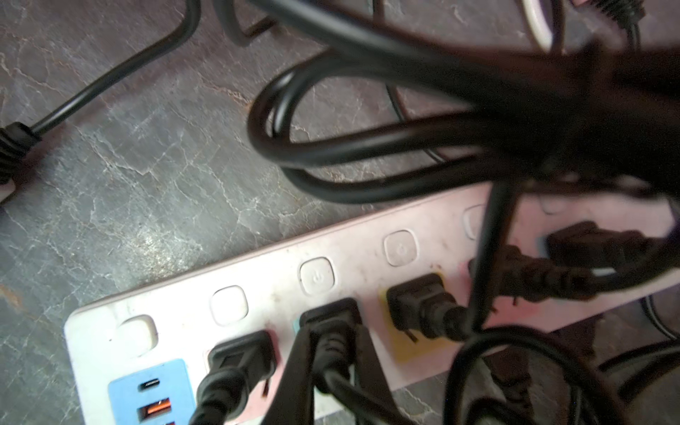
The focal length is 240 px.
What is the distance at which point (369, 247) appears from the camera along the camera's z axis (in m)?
0.116

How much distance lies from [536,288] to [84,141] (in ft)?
0.784

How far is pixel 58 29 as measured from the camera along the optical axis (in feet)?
0.465

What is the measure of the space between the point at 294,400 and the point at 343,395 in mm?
13

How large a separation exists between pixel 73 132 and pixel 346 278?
176 mm

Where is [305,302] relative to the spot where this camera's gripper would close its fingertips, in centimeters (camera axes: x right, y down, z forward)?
(-1.5, -0.9, 1.7)

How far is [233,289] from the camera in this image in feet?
0.363

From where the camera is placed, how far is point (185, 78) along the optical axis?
5.69 inches

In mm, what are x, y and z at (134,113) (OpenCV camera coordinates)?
(-120, -52, 142)

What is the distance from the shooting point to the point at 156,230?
0.455ft

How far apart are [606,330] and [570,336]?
0.051 meters

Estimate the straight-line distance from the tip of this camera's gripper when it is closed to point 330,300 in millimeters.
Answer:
21

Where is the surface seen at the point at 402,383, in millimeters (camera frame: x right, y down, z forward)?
(32, 78, 114)

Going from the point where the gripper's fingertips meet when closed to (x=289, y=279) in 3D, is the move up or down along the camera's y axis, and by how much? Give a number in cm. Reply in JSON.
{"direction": "up", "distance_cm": 1.9}

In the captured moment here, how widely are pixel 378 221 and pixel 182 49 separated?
15.2cm

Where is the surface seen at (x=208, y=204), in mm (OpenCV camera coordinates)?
(-75, -2, 141)

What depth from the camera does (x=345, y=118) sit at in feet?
0.488

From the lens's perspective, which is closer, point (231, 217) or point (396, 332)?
point (396, 332)

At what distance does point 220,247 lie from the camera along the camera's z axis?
0.460ft

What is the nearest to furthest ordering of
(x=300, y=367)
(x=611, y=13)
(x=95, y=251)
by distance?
(x=300, y=367)
(x=95, y=251)
(x=611, y=13)

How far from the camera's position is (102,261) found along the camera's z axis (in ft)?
0.447

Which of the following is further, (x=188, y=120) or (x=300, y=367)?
(x=188, y=120)

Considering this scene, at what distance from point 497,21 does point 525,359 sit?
7.54 inches

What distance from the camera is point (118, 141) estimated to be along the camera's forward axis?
0.140m

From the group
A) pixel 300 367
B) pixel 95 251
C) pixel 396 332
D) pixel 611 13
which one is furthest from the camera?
pixel 611 13

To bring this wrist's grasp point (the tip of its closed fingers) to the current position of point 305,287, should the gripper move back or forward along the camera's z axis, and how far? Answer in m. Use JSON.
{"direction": "forward", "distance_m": 0.018}
